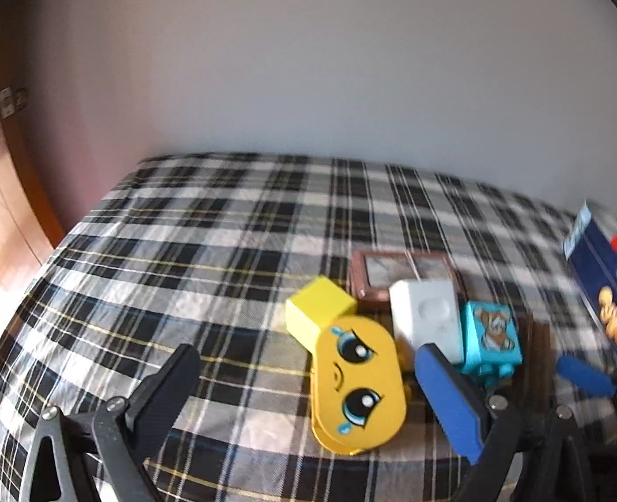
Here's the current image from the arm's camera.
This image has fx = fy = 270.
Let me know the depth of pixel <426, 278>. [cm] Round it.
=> Its depth is about 16 cm.
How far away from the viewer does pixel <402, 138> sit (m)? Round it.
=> 0.32 m or so.
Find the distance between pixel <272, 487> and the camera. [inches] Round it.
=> Close to 3 in.
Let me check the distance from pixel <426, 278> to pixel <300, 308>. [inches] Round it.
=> The distance is about 3 in.
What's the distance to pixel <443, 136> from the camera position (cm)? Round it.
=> Estimated at 31 cm.
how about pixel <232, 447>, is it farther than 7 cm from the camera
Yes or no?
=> Yes.
